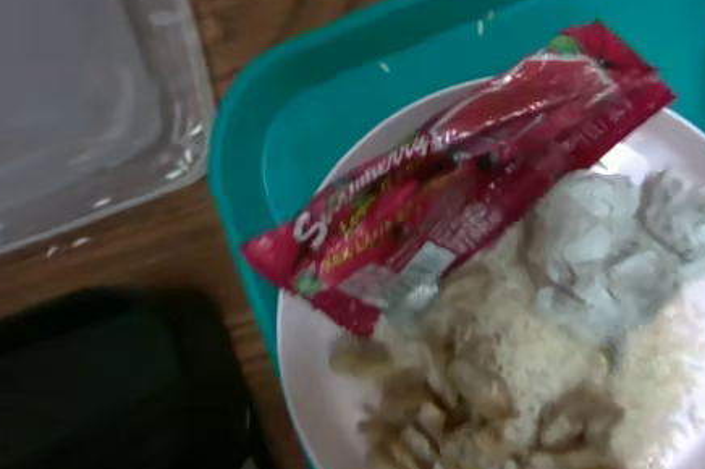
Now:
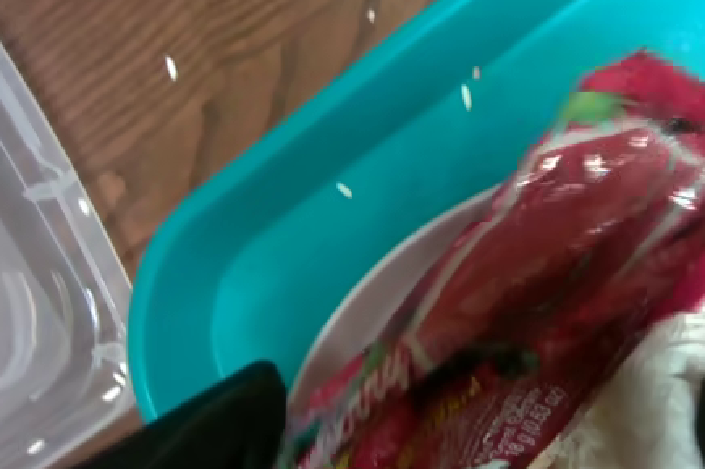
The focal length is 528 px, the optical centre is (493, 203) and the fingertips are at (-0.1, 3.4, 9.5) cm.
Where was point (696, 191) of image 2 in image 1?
[606, 95]
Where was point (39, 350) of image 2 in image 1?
[133, 128]
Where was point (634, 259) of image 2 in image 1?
[567, 119]
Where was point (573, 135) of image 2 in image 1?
[548, 55]
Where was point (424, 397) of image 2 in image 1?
[427, 174]
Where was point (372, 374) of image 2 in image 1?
[405, 145]
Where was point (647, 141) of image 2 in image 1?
[587, 68]
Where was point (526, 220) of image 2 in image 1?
[511, 91]
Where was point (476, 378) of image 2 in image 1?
[462, 165]
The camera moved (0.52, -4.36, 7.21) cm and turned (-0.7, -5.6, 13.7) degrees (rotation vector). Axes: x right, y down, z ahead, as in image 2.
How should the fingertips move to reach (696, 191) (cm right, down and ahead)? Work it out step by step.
Same point in image 1: (606, 95)
Lens distortion: small
Without the rotation = (606, 95) rotated by (0.7, 5.6, -13.7) degrees = (630, 55)
Shift in y = 55 - 191 = -136 px
Pixels from centre = 55 - 203 = -148 px
Depth = (focal length × move down - pixels from centre × move ahead) / shift = (528 × (-4.36) - (-148) × 7.21) / (-136) = (-2302.08 - (-1067.08)) / (-136) = -1235 / (-136) = 9.1 cm
Right of the camera = (x - centre x) × depth / focal length = (696 - 493) × 9.1 / 528 = 3.5 cm
Down from the camera = (y - centre y) × depth / focal length = (191 - 203) × 9.1 / 528 = -0.2 cm
Offset = (right, down, depth) - fingertips = (3.5, -0.2, 9.1) - (-0.1, 3.4, 9.5) = (3.6, -3.6, -0.4) cm
Between the fingers? no
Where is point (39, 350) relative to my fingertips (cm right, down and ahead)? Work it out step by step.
Same point in image 1: (133, 128)
Lens distortion: small
Without the rotation = (133, 128) rotated by (0.7, 5.6, -13.7) degrees = (196, 203)
Shift in x = 196 - 39 = 157 px
Pixels from centre = 196 - 493 = -297 px
Depth = (focal length × move right - pixels from centre × move ahead) / shift = (528 × 0.52 - (-297) × 7.21) / 157 = (274.56 - (-2141.37)) / 157 = 2415.93 / 157 = 15.4 cm
Right of the camera ≈ -13.4 cm
Down from the camera ≈ 4.3 cm
Offset = (right, down, depth) - fingertips = (-13.4, 4.3, 15.4) - (-0.1, 3.4, 9.5) = (-13.3, 0.9, 5.9) cm
Between the fingers? no
